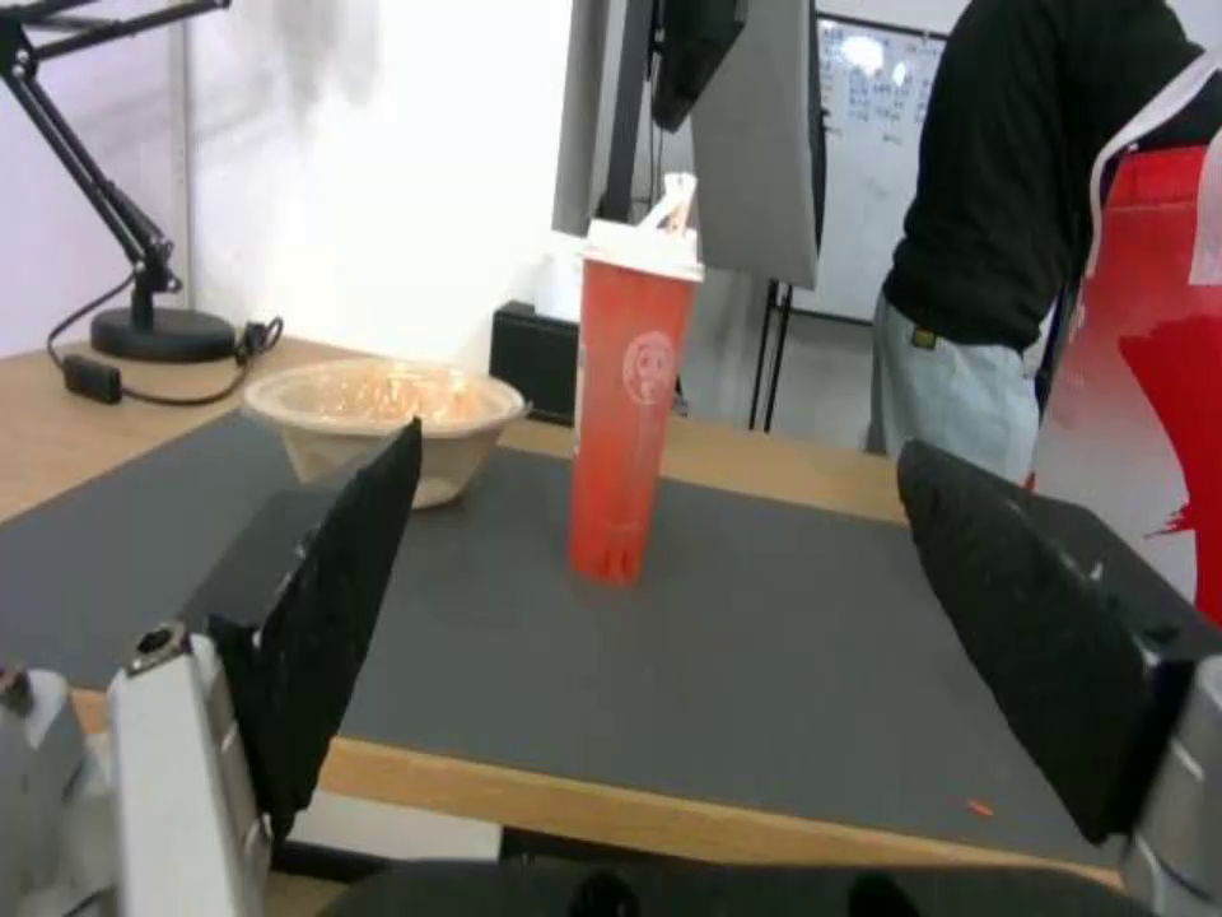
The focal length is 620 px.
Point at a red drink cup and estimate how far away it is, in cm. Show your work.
Location: (642, 271)
Opposite edges: (577, 400), (671, 408)
Size in the image = √((671 − 577)² + (408 − 400)²) = 94 px
Real size ≈ 6.5 cm
Distance = focal length × real size / size in the image = 620 × 6.5 / 94 = 42.9 cm
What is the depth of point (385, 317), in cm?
94.0
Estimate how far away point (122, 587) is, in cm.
35.7
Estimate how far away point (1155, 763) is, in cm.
8.0
